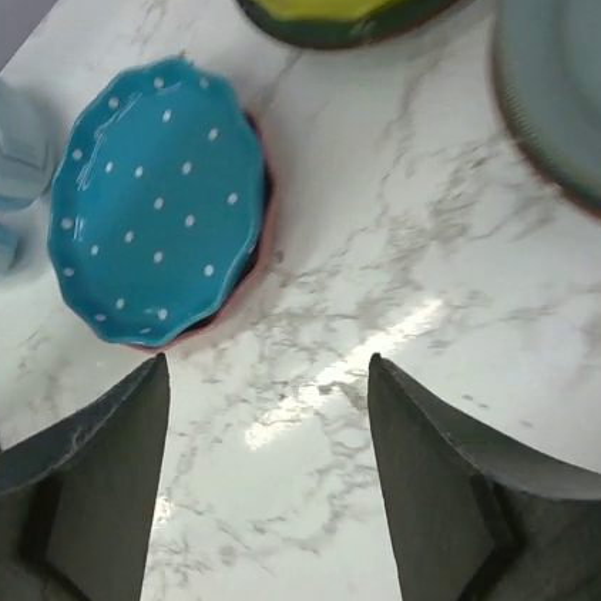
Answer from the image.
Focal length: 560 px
<question>The plate at (157, 192), relative to the gripper: left side or right side?</question>
<answer>Left!</answer>
<question>What forward distance along the gripper's axis separates the fingertips from the plate at (157, 192) in centimeters?</question>
<answer>Looks like 22.9 centimetres.</answer>
